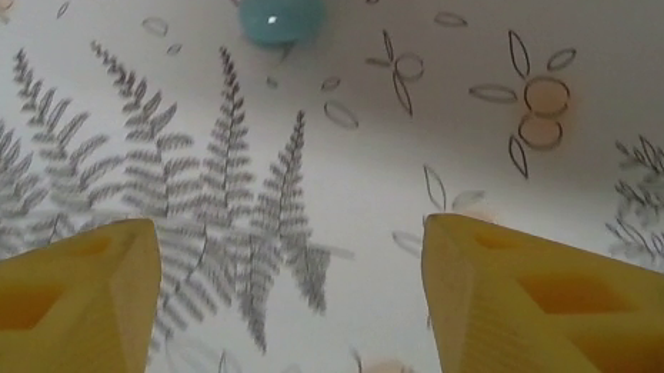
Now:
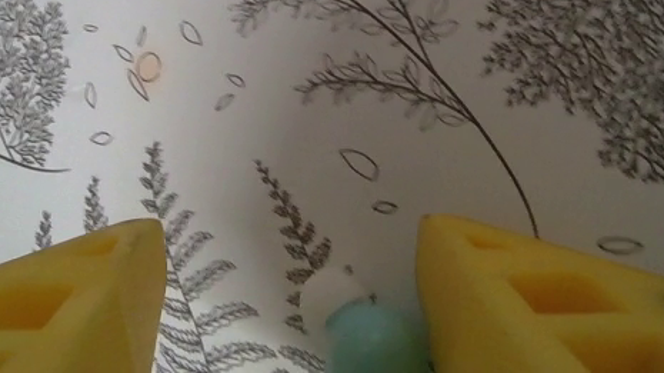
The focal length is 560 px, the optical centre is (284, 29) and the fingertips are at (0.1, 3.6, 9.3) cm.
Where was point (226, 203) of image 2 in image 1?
[76, 76]
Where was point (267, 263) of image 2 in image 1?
[109, 106]
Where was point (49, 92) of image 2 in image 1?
out of view
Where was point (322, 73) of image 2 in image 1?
out of view
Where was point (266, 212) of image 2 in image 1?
[103, 74]
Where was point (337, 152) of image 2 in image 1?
[141, 23]
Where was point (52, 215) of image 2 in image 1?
out of view
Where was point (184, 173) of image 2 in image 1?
[44, 65]
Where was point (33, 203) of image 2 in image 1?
out of view
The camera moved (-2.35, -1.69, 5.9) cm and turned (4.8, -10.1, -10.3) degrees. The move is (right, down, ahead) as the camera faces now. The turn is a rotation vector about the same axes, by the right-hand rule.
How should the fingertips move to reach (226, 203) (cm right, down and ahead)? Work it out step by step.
Same point in image 1: (76, 76)
Lens distortion: small
With the camera's turn undone = (76, 76) rotated by (-4.8, 10.1, 10.3) degrees = (172, 92)
Shift in y = 92 − 203 = -111 px
Pixels from centre = 92 − 29 = 63 px
Depth = (focal length × move down − pixels from centre × move ahead) ÷ shift = (560 × (-1.69) − 63 × 5.9) ÷ (-111) = (-946.4 − 371.7) ÷ (-111) = -1318.1 ÷ (-111) = 11.9 cm
Right of the camera = (x − centre x) × depth ÷ focal length = (226 − 284) × 11.9 ÷ 560 = -1.2 cm
Down from the camera = (y − centre y) × depth ÷ focal length = (203 − 29) × 11.9 ÷ 560 = 3.7 cm
Offset = (right, down, depth) − fingertips = (-1.2, 3.7, 11.9) − (0.1, 3.6, 9.3) = (-1.3, 0.1, 2.6) cm
If I closed now, would that point be between the fingertips? no
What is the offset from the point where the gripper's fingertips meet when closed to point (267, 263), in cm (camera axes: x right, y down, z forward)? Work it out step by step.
Same point in image 1: (109, 106)
Lens distortion: small
With the camera's turn undone = (109, 106) rotated by (-4.8, 10.1, 10.3) degrees = (196, 127)
Shift in y = 127 − 263 = -136 px
Pixels from centre = 127 − 29 = 98 px
Depth = (focal length × move down − pixels from centre × move ahead) ÷ shift = (560 × (-1.69) − 98 × 5.9) ÷ (-136) = (-946.4 − 578.2) ÷ (-136) = -1524.6 ÷ (-136) = 11.2 cm
Right of the camera = (x − centre x) × depth ÷ focal length = (267 − 284) × 11.2 ÷ 560 = -0.3 cm
Down from the camera = (y − centre y) × depth ÷ focal length = (263 − 29) × 11.2 ÷ 560 = 4.7 cm
Offset = (right, down, depth) − fingertips = (-0.3, 4.7, 11.2) − (0.1, 3.6, 9.3) = (-0.4, 1.1, 1.9) cm
If I closed now, would that point be between the fingertips? no
